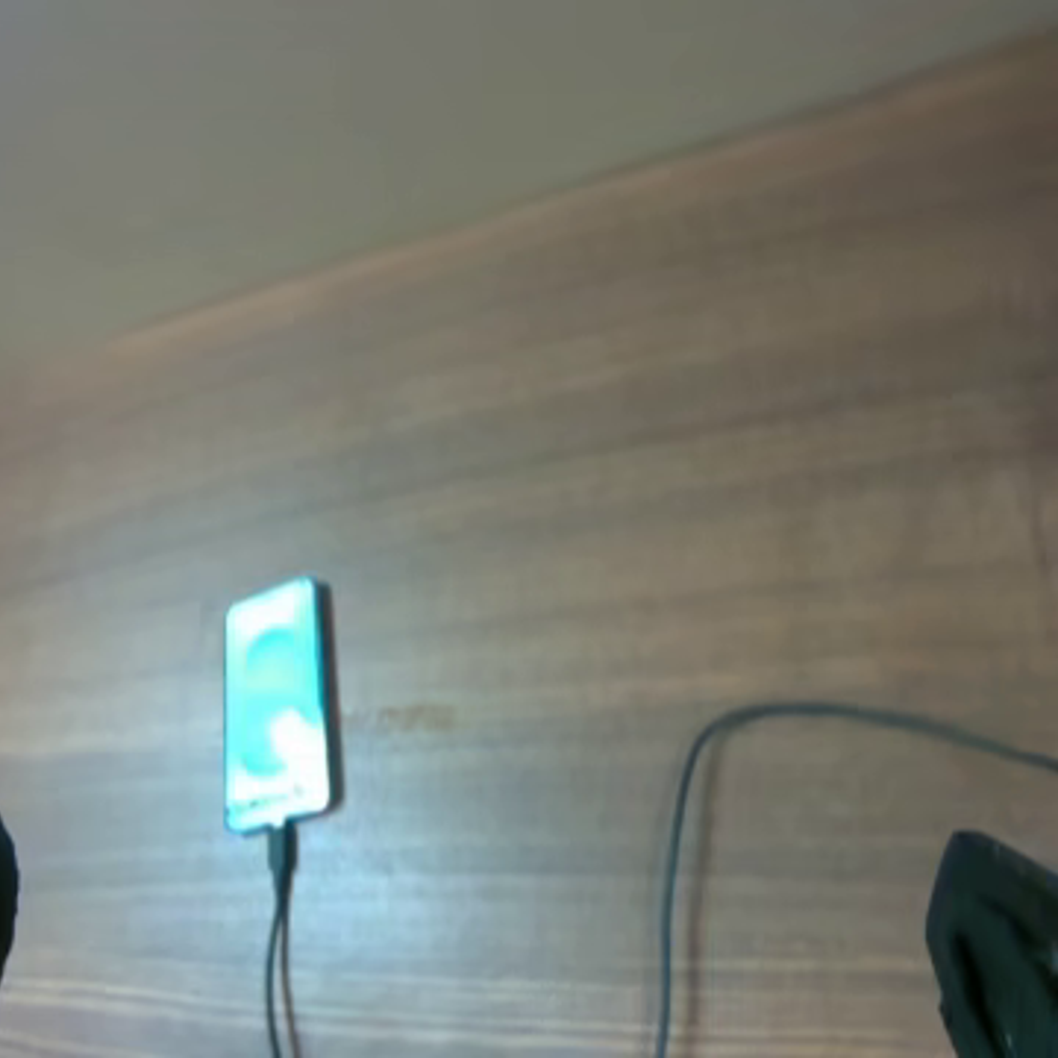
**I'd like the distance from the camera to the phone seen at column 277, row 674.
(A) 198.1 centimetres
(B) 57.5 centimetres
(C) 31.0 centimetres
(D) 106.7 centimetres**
B

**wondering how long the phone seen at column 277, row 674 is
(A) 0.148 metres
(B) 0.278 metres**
A

